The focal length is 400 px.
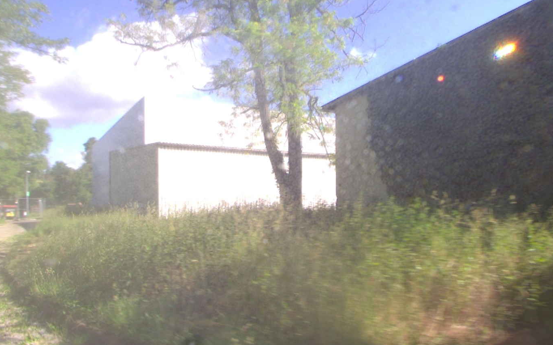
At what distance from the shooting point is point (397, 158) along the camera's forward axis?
1155cm

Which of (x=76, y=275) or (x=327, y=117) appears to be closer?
(x=76, y=275)

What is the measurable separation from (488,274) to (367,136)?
866 centimetres

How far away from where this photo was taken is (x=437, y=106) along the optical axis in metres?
10.7

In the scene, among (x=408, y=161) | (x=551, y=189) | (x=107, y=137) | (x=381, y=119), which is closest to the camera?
(x=551, y=189)

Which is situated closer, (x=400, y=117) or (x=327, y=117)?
(x=400, y=117)

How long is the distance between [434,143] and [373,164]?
217 cm

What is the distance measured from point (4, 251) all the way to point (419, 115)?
46.1ft

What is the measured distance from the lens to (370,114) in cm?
1261

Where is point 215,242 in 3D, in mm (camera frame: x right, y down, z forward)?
(-912, 1008, 5801)

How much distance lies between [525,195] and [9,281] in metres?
11.0

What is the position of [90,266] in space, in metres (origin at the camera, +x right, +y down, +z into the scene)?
(-3.20, 1.56, 6.57)

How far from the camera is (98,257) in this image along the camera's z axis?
636cm

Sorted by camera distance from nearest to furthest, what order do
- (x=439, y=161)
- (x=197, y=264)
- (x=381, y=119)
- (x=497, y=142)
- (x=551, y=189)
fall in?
1. (x=197, y=264)
2. (x=551, y=189)
3. (x=497, y=142)
4. (x=439, y=161)
5. (x=381, y=119)

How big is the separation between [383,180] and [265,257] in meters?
8.79

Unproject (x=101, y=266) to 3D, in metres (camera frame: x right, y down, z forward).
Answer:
(-2.92, 1.51, 6.37)

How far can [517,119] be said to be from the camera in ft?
29.7

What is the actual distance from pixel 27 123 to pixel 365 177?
80.6 metres

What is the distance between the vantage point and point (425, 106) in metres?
10.6

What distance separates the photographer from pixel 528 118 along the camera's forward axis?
349 inches

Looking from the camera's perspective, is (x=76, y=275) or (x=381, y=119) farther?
(x=381, y=119)

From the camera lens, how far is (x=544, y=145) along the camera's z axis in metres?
8.50

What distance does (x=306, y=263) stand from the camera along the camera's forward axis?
427 cm
